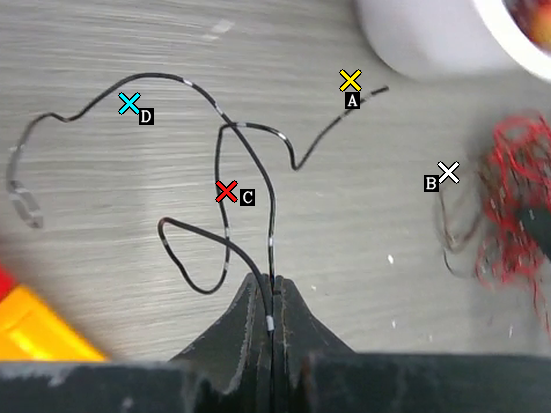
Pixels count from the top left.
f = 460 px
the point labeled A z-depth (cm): 38.0
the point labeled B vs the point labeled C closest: point labeled C
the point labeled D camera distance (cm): 31.5
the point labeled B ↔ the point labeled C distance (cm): 21.7
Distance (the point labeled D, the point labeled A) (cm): 17.8
